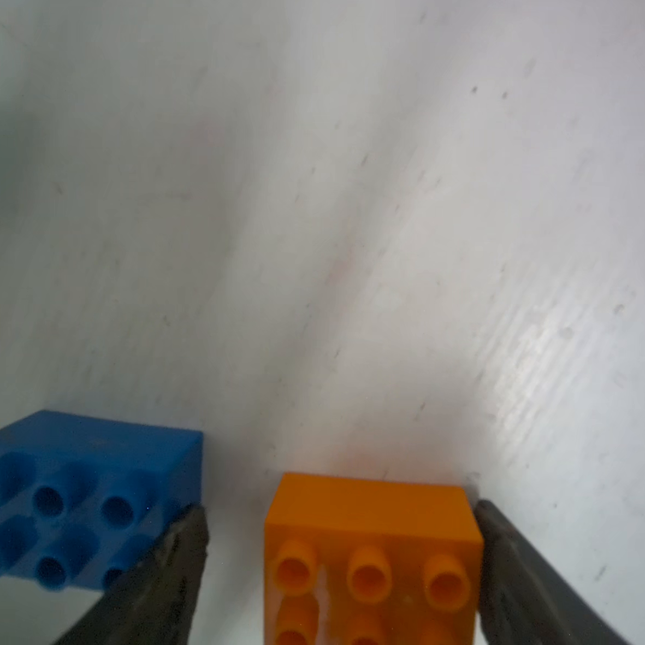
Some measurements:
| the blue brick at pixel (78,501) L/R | Left. |
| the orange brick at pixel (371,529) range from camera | 8 cm. |
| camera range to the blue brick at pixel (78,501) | 8 cm. |
